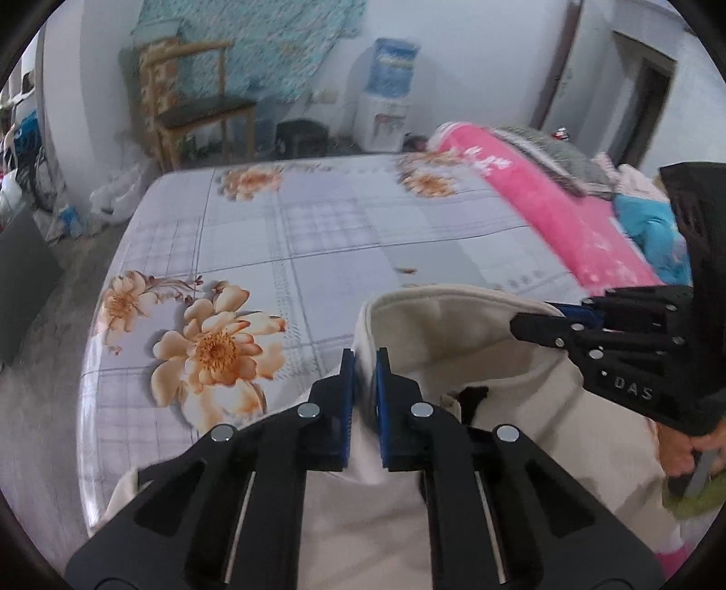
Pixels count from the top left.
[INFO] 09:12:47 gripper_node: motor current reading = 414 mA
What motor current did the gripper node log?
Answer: The gripper node logged a motor current of 414 mA.
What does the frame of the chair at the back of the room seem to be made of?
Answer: The chair's frame seems to be made of wood.
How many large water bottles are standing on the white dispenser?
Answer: There is one large water bottle on the dispenser.
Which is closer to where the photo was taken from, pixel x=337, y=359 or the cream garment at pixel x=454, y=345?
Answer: cream garment at pixel x=454, y=345
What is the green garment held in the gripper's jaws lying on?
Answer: It's cream, not green, and lies on a flowered sheet.
